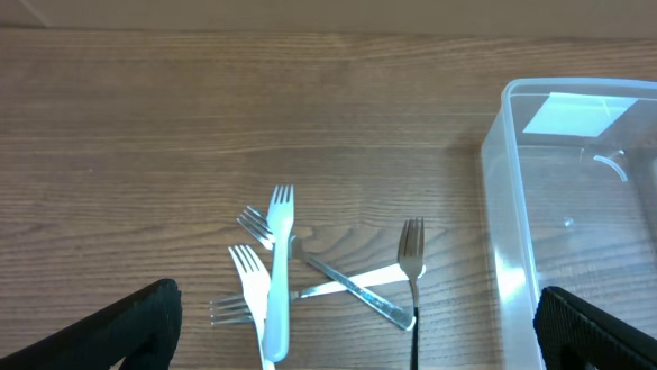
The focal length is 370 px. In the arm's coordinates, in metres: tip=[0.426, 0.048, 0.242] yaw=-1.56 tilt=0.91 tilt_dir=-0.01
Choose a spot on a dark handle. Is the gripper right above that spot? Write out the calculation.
Dark handle: pixel (416, 332)
Going straight down, the gripper lands at: (351, 330)
Error right in the image ≈ 0.057 m
Error up in the image ≈ -0.001 m
Image right, in the arm's axes = (cos(yaw), sin(yaw)) = (cos(-1.56), sin(-1.56)) = (0.011, -1.000)
Image up, in the arm's axes = (-sin(yaw), cos(yaw)) = (1.000, 0.011)
Move = error right × image right + error up × image up = 0.057 × (0.011, -1.000) + (-0.001) × (1.000, 0.011) = (0.000, -0.057) m
New position = tip + move = (0.426, 0.048) + (0.000, -0.057) = (0.426, -0.009) m
Distance to move = √(0.000² + (-0.057)²) = 0.057 m
Lined up (within 0.02 m)? 0.057 ≥ 0.02, so no
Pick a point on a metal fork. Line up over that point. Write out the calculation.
Metal fork: pixel (410, 252)
Going straight down, the gripper lands at: (351, 330)
Error right in the image ≈ 0.056 m
Error up in the image ≈ 0.070 m
Image right, in the arm's axes = (cos(yaw), sin(yaw)) = (cos(-1.56), sin(-1.56)) = (0.011, -1.000)
Image up, in the arm's axes = (-sin(yaw), cos(yaw)) = (1.000, 0.011)
Move = error right × image right + error up × image up = 0.056 × (0.011, -1.000) + 0.070 × (1.000, 0.011) = (0.071, -0.055) m
New position = tip + move = (0.426, 0.048) + (0.071, -0.055) = (0.497, -0.007) m
Distance to move = √(0.071² + (-0.055)²) = 0.090 m
Lined up to begin with (within 0.02 m)? 0.090 ≥ 0.02, so no
